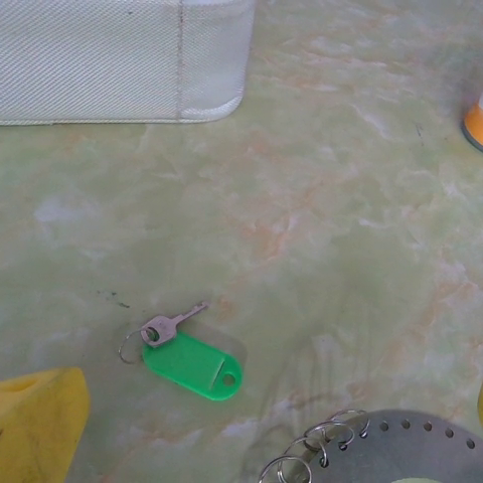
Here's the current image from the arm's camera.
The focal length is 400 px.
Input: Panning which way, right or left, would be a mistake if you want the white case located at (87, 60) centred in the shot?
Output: Right
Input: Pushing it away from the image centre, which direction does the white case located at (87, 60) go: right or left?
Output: Left
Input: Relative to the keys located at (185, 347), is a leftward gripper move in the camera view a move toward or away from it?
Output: Toward
